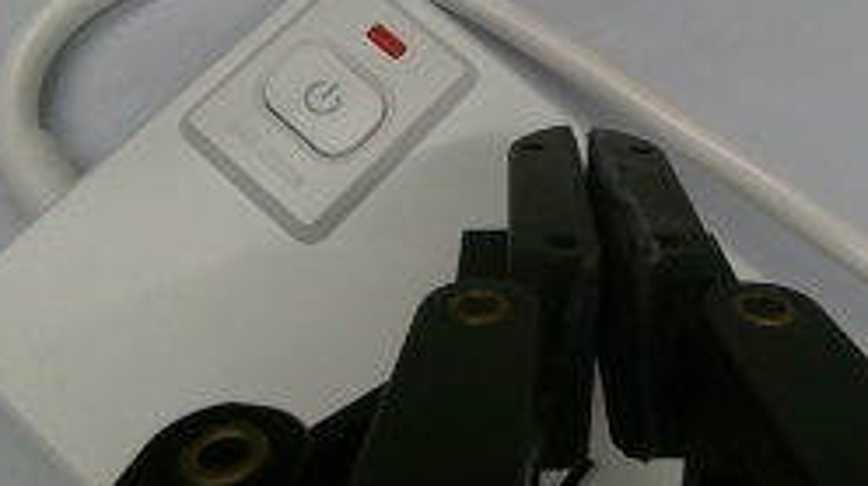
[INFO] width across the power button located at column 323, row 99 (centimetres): 1.7
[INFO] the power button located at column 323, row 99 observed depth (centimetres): 11.6
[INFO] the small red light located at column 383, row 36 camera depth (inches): 4.7
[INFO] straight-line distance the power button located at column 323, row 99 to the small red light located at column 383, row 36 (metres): 0.014
